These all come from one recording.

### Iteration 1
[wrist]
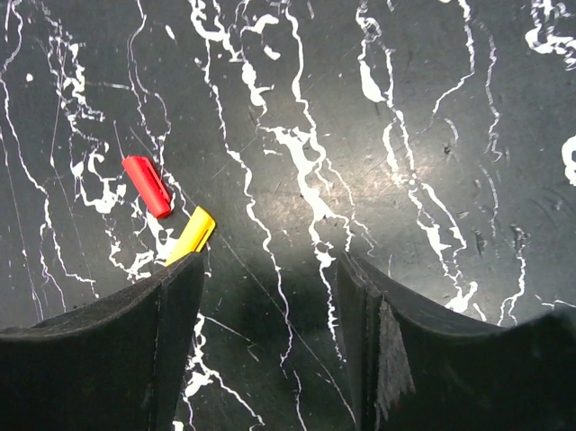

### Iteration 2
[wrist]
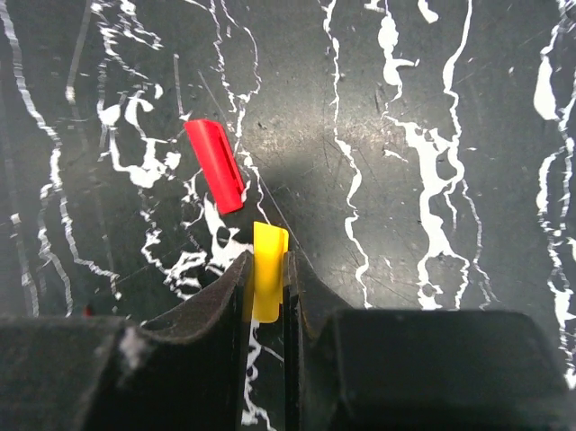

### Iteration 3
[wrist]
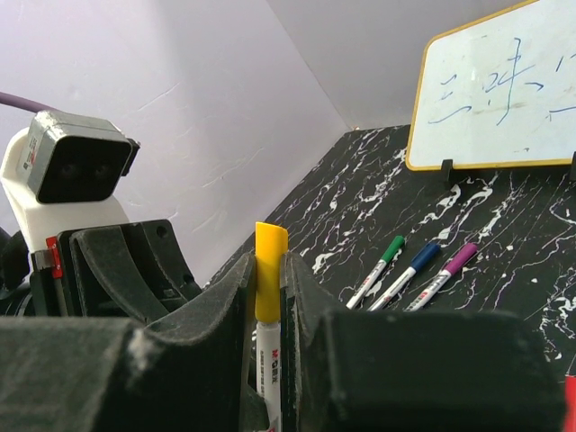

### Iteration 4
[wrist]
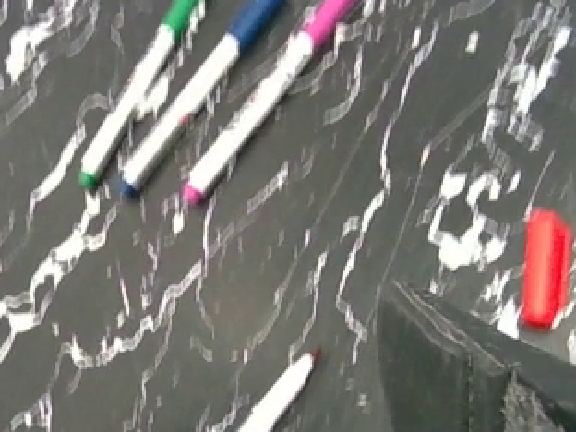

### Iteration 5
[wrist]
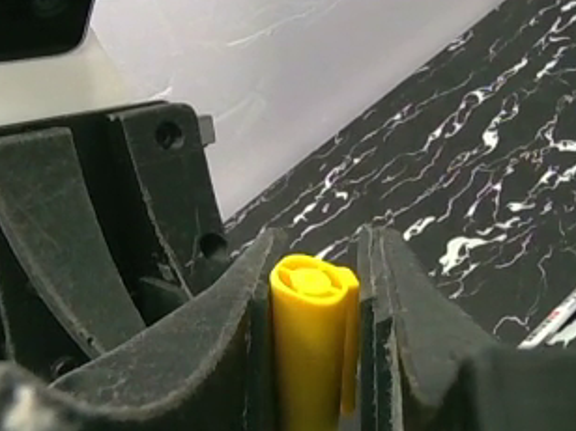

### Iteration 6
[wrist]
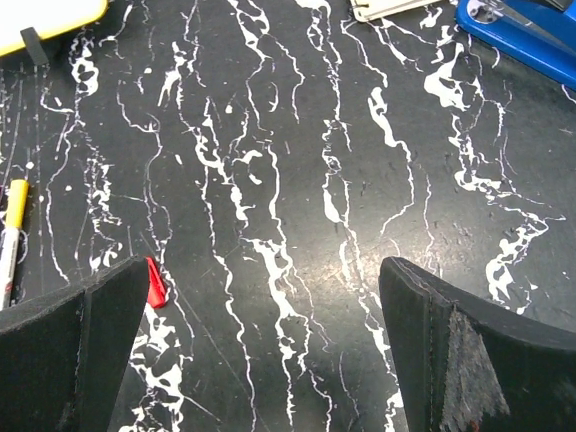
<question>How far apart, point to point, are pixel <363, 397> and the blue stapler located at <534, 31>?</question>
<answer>29.1 cm</answer>
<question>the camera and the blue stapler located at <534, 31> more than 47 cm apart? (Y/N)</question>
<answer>N</answer>
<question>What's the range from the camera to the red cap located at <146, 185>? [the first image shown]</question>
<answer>21.4 cm</answer>
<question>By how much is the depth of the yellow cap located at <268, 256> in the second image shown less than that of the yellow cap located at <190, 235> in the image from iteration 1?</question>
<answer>6.4 cm</answer>
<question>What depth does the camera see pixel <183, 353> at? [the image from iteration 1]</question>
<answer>11.4 cm</answer>
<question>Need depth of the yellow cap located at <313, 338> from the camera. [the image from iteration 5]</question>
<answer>11.2 cm</answer>
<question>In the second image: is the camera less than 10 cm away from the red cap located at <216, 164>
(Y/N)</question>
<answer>N</answer>
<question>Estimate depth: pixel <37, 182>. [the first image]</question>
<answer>23.3 cm</answer>
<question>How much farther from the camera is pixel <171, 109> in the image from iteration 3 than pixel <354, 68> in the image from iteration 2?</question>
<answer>53.2 cm</answer>
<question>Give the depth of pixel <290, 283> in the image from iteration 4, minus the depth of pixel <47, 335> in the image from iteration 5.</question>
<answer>13.1 cm</answer>
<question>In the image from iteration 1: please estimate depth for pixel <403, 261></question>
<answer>20.6 cm</answer>
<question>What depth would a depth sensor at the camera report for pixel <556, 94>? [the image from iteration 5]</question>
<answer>66.6 cm</answer>
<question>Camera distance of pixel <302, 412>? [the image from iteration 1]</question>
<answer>20.8 cm</answer>
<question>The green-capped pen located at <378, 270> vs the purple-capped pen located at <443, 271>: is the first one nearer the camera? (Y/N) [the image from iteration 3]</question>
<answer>N</answer>
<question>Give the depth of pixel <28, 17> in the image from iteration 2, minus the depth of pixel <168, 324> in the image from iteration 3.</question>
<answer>8.0 cm</answer>
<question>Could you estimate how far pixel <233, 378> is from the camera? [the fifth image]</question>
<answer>7.7 cm</answer>
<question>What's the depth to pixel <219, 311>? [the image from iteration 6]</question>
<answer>29.1 cm</answer>
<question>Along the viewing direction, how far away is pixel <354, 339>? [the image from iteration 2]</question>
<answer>3.3 cm</answer>
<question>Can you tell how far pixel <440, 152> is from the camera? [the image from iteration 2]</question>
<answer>15.9 cm</answer>
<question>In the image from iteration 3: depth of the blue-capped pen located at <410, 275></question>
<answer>41.0 cm</answer>
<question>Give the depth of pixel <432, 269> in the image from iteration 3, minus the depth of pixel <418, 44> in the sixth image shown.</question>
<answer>8.8 cm</answer>
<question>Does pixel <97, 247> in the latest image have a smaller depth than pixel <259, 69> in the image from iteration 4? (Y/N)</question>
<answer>Y</answer>
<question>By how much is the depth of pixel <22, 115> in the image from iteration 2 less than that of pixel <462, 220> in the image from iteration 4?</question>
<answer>15.3 cm</answer>
